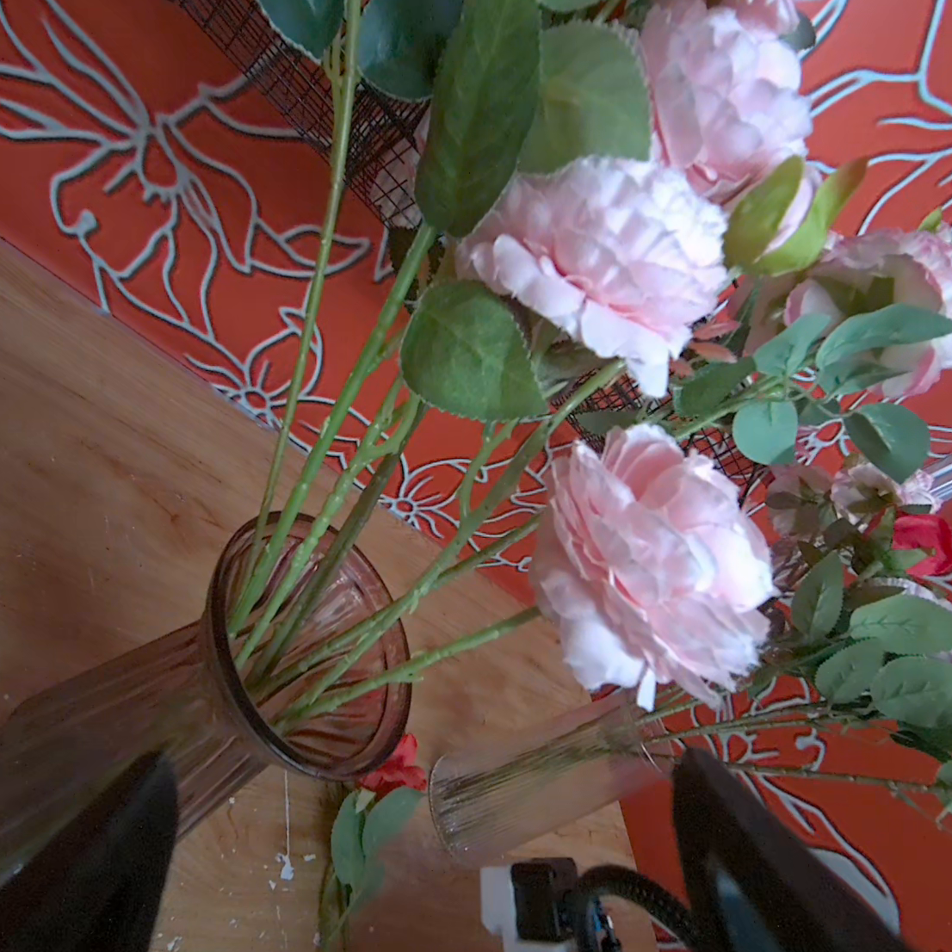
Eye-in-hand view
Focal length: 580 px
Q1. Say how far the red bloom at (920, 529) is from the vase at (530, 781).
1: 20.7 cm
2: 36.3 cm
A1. 2

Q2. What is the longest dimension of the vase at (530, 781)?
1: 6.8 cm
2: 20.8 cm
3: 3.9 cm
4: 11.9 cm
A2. 2

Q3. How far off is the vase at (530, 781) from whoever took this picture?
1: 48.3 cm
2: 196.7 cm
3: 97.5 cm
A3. 1

